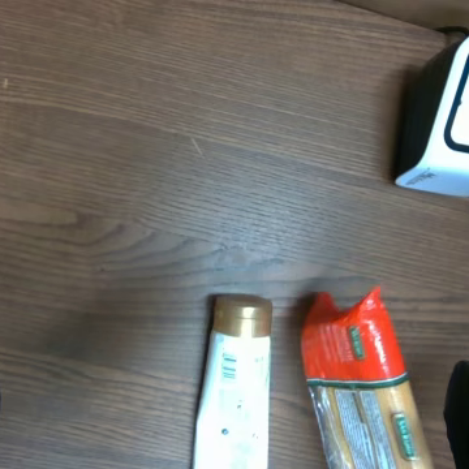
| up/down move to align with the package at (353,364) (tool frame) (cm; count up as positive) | -15.8 |
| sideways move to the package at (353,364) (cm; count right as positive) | 10.6 |
